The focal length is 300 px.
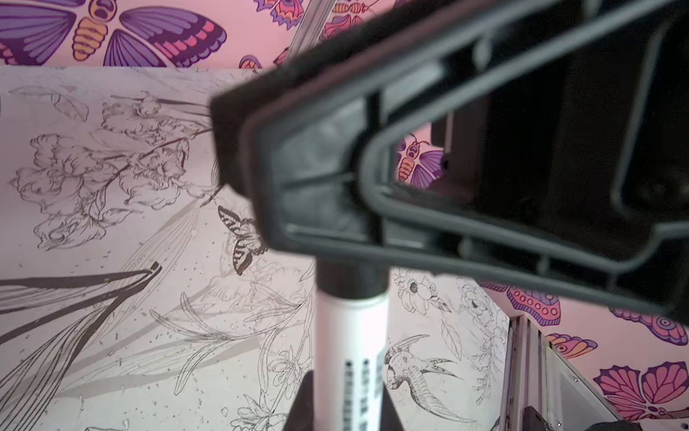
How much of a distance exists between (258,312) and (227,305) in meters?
0.034

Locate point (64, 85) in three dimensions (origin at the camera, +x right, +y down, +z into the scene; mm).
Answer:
(-333, -145, 359)

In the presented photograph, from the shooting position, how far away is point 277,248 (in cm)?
3.9

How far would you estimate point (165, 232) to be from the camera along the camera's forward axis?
1.067 ft

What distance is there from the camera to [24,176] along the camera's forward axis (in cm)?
27.9

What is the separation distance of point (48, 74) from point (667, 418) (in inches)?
43.92

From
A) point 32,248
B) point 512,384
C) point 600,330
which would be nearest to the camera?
point 32,248

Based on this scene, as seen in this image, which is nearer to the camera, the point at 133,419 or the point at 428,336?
the point at 133,419

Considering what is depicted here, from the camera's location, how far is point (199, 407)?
25.4 centimetres

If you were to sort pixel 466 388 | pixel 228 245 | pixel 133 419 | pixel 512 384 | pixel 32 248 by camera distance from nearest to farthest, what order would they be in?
1. pixel 133 419
2. pixel 32 248
3. pixel 228 245
4. pixel 466 388
5. pixel 512 384

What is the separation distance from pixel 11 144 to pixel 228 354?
0.280 metres

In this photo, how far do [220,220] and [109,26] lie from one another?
0.926 feet

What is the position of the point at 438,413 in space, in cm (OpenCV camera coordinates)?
(11.9, 23.5, 38.8)

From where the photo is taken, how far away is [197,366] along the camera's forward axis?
0.270 metres

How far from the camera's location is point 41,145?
304mm

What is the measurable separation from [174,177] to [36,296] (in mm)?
174

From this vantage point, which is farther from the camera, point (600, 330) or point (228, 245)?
point (600, 330)

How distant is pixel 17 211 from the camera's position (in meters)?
0.262

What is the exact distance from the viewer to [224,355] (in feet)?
0.946

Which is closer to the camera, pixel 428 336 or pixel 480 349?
pixel 428 336

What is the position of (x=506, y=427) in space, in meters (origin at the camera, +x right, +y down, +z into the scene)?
(0.233, 0.284, 0.441)

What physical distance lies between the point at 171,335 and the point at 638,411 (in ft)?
2.791

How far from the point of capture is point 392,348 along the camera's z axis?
407 mm
